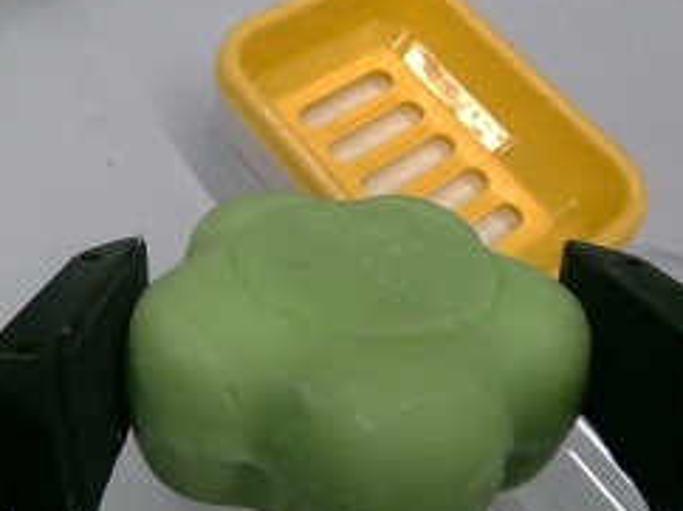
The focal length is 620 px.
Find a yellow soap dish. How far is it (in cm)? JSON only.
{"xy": [388, 103], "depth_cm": 22.8}
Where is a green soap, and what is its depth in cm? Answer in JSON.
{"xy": [359, 351], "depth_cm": 7.0}
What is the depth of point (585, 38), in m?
0.269
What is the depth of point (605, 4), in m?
0.280
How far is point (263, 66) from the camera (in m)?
0.212
